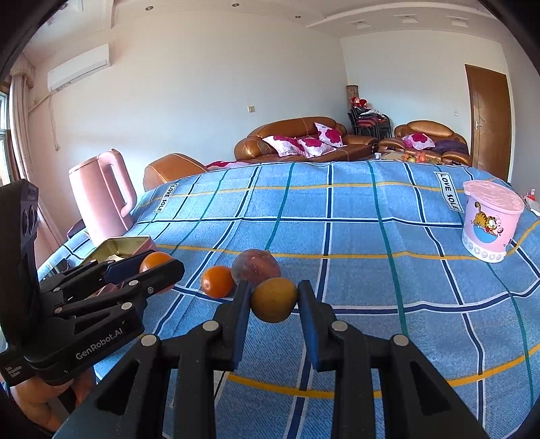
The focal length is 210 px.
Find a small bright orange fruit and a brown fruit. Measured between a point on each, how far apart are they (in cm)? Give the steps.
Small bright orange fruit: at (216, 281), depth ~ 20.2 cm
Brown fruit: at (274, 298), depth ~ 10.8 cm
Difference in the image plane ~ 6.0 cm
Depth difference = 20.2 - 10.8 = 9.4 cm
Distance = sqrt(difference in the image plane**2 + depth difference**2) = sqrt(6.0**2 + 9.4**2) = 11.2 cm
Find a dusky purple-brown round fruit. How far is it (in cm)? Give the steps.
Location: (253, 265)
Edge pixels: (232, 275), (274, 258)
Apparent size = sqrt((274 - 232)**2 + (275 - 258)**2) = 45 px
Real size ~ 4.4 cm
Distance = focal length * real size / apparent size = 210 * 4.4 / 45 = 20.5 cm
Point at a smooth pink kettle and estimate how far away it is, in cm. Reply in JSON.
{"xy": [104, 209], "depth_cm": 37.4}
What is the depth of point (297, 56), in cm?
252.9
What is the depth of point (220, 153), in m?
2.447
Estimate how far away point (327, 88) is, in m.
3.110
